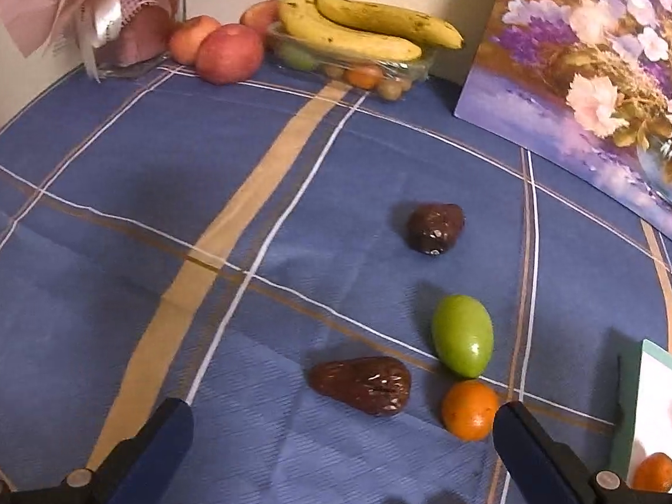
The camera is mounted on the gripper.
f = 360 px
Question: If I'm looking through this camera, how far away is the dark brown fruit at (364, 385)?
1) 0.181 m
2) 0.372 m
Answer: 1)

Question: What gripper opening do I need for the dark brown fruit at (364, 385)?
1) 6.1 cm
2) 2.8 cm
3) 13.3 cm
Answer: 2)

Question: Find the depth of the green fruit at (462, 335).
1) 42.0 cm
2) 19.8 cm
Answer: 2)

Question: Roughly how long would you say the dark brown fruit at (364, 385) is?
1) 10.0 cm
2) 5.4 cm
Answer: 2)

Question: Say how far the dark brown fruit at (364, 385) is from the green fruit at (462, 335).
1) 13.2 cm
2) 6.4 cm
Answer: 2)

